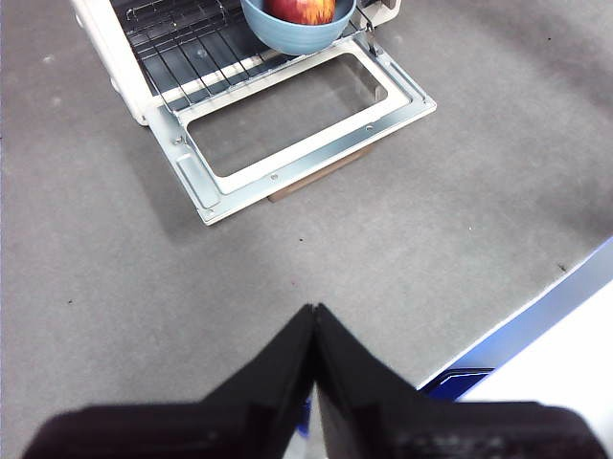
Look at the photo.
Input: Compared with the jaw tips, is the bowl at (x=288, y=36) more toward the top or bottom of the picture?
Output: top
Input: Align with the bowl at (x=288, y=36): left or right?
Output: left
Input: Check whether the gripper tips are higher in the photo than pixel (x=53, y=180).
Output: no
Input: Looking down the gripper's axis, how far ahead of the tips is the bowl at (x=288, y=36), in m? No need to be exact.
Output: 0.38 m
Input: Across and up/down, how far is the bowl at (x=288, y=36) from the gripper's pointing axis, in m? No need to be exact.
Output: 0.03 m left, 0.10 m up
